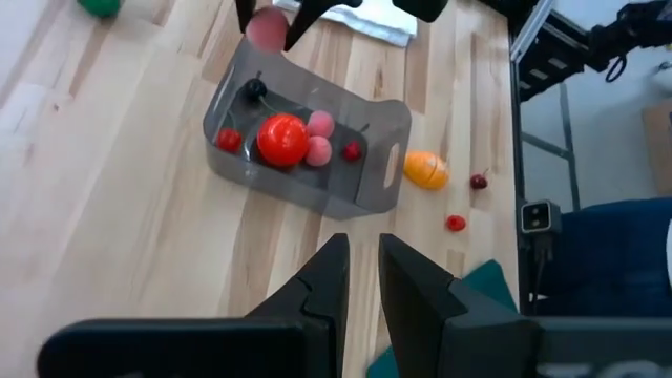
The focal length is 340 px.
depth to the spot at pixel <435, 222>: 46.0 centimetres
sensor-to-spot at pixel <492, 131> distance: 56.2 centimetres
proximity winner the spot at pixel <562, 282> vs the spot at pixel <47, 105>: the spot at pixel <47, 105>
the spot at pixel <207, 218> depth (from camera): 34.1 centimetres
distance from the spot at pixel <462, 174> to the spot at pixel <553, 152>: 204.4 centimetres
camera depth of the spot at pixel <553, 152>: 215.2 centimetres
